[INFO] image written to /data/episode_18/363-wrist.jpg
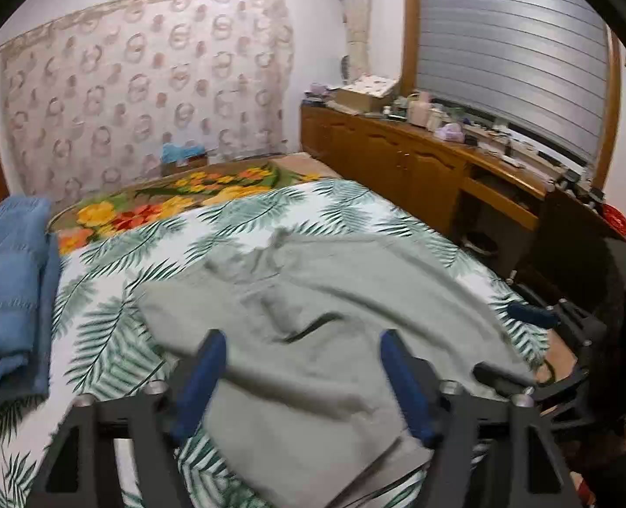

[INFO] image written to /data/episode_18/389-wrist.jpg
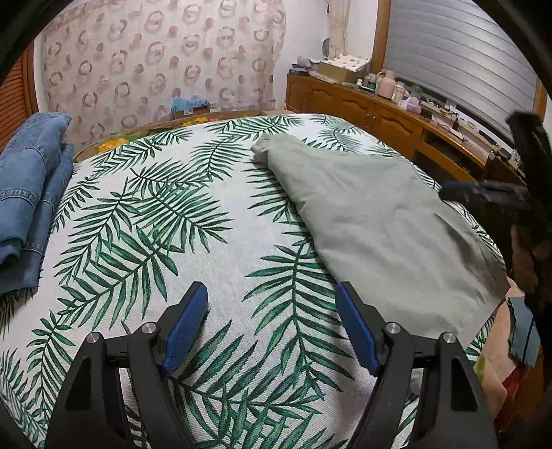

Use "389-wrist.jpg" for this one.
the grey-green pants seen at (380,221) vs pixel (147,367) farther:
grey-green pants seen at (380,221)
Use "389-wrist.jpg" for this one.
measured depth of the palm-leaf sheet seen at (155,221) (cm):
16.5
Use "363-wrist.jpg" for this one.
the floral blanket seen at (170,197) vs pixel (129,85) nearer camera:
floral blanket seen at (170,197)
